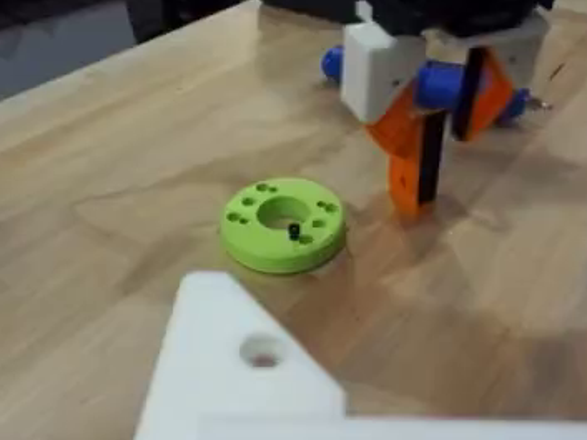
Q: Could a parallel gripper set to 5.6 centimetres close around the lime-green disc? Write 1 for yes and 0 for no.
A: 0
